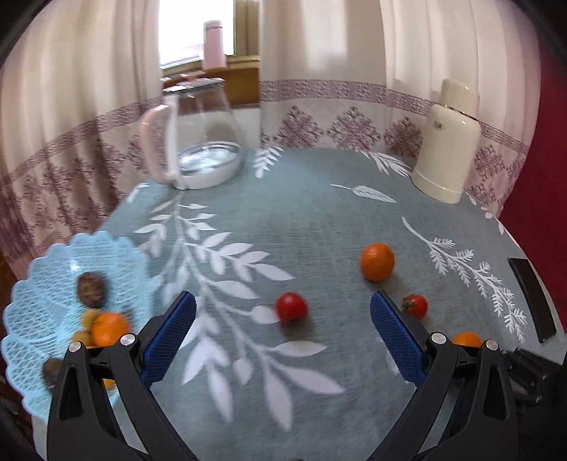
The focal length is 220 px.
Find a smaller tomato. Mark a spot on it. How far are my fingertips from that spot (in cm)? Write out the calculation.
Where the fingertips would meet: pixel (280, 289), depth ≈ 13.1 cm
Smaller tomato: pixel (291, 307), depth ≈ 17.0 cm
Forward = object depth − fingertip depth = 17.0 − 13.1 = 3.9 cm
Right of the fingertips ≈ 0.9 cm
Down from the fingertips ≈ 2.6 cm
Total distance = √(forward² + right² + down²) = √(3.9² + 0.9² + 2.6²) = 4.8 cm
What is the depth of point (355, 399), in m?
0.125
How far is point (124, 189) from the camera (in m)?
0.527
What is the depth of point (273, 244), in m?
0.256
